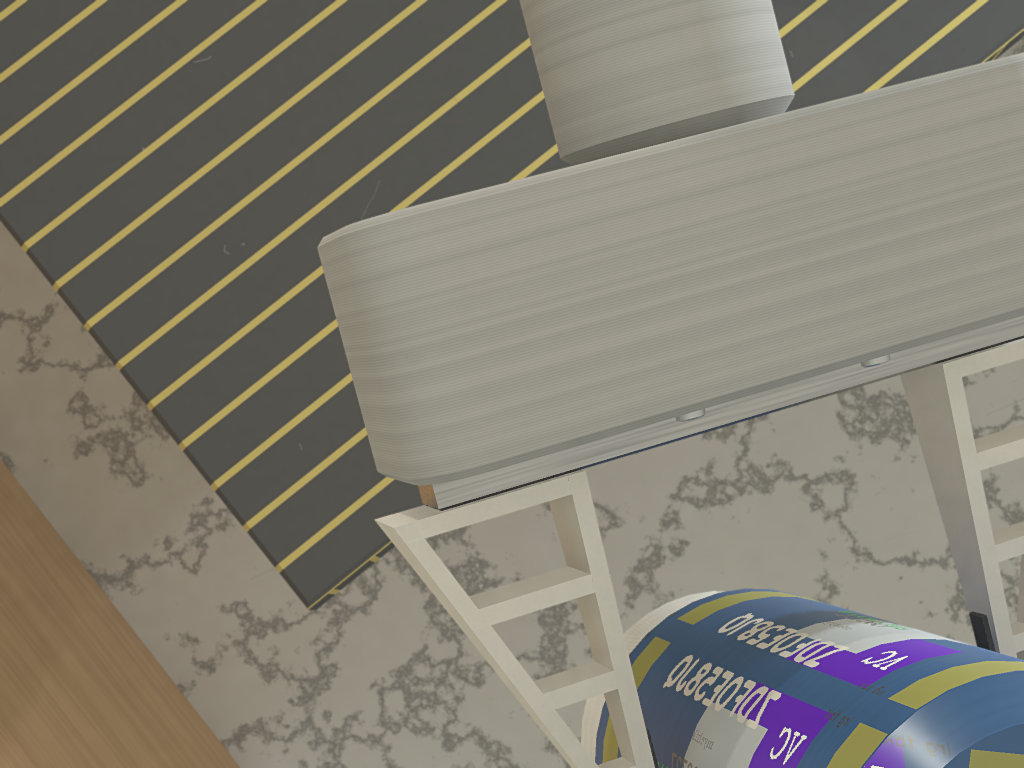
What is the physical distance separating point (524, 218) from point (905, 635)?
9.4 centimetres

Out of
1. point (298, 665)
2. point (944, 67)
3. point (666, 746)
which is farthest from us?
point (298, 665)

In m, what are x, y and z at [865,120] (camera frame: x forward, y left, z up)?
(0.290, -0.058, 0.043)

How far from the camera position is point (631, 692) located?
0.984 ft

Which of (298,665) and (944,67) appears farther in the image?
(298,665)

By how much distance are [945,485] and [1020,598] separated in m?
0.027

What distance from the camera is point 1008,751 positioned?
251 millimetres

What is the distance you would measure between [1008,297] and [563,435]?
0.081m

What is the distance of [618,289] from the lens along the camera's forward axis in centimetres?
27.9

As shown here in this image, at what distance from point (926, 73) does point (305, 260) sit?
229mm

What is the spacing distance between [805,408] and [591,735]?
1073 mm

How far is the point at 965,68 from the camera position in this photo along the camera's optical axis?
0.296 metres

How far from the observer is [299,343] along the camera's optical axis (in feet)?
2.027

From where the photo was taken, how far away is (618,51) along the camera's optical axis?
0.287m

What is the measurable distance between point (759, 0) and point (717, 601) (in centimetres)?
12.0

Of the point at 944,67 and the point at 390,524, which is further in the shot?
the point at 944,67

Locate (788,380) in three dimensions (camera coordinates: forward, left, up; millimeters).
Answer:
(287, -45, 1)

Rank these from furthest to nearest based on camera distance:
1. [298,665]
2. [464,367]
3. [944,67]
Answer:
[298,665], [944,67], [464,367]

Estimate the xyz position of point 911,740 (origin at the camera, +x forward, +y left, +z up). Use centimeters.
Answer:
(25.2, -5.7, -5.0)

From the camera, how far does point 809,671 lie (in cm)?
28.9

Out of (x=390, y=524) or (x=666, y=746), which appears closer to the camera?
(x=390, y=524)

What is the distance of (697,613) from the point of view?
0.347 m

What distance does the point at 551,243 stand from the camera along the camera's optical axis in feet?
0.906
